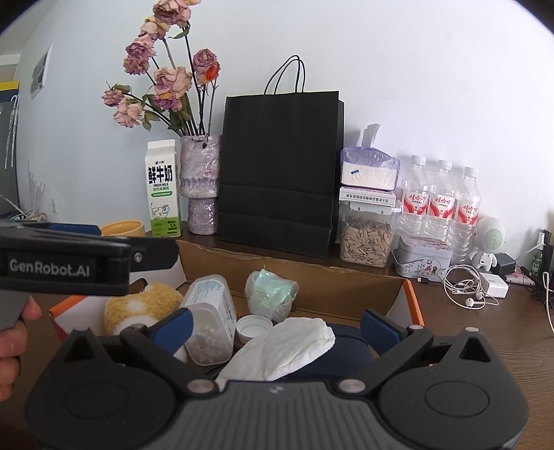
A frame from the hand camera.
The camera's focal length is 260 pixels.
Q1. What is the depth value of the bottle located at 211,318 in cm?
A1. 21.5

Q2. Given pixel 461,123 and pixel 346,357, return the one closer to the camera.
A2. pixel 346,357

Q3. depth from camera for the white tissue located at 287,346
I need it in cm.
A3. 16.6

